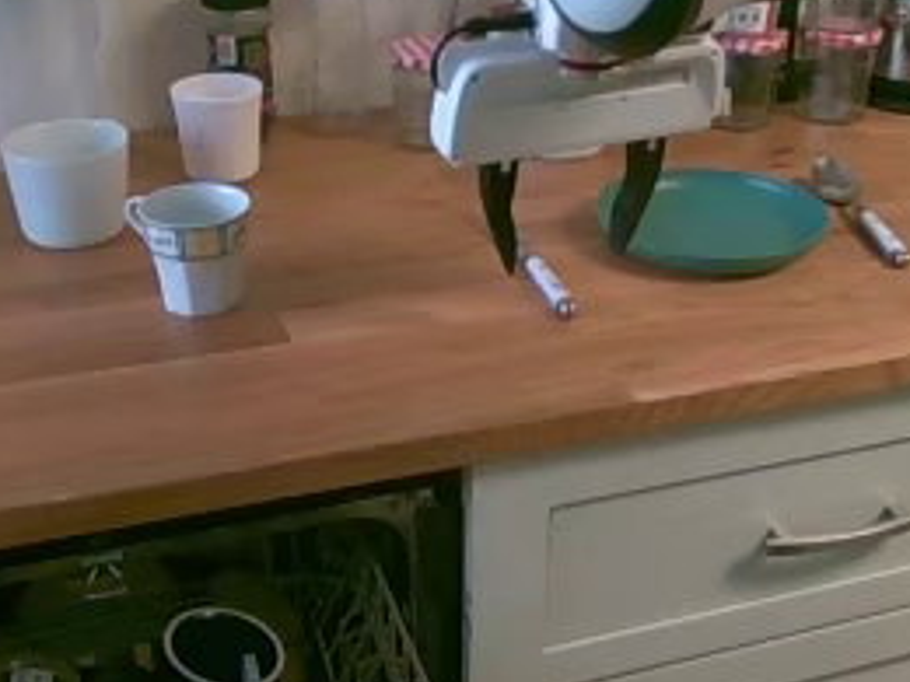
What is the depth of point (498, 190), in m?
0.920
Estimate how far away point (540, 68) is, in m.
0.871
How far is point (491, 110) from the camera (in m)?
0.876
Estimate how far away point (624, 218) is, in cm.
97.5
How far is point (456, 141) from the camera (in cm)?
87.9
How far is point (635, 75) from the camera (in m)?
0.902
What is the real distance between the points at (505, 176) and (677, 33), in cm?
22.9
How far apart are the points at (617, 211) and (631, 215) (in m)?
0.016
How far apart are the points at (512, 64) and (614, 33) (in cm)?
15.7
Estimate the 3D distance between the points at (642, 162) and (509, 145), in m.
0.109
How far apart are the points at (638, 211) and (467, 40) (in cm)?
19.6
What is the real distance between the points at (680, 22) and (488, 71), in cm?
18.1
